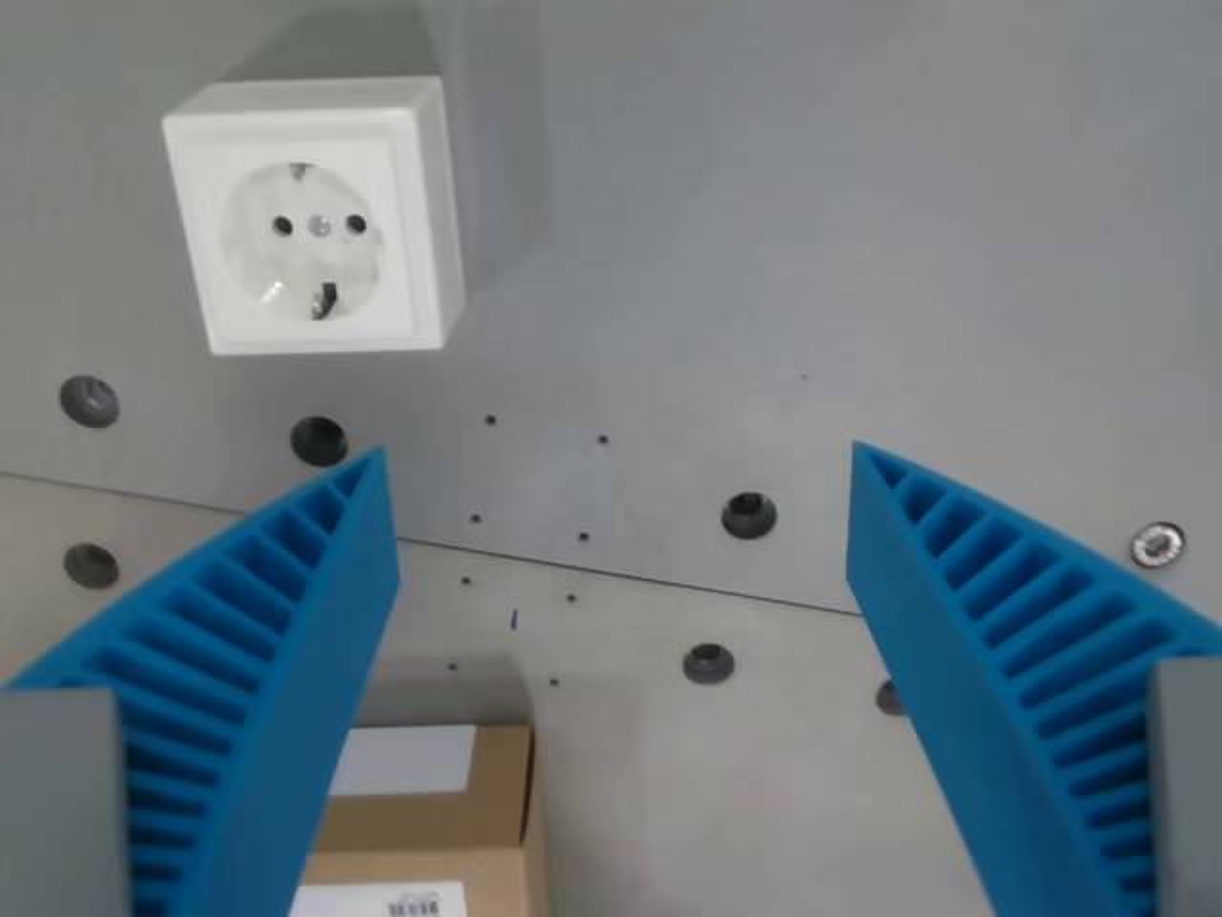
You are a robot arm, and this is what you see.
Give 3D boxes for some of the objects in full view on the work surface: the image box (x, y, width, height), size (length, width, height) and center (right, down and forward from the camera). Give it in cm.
- white power socket: [164, 76, 300, 277], [6.3, 6.2, 5.1], [-7.4, -6.7, 31.0] cm

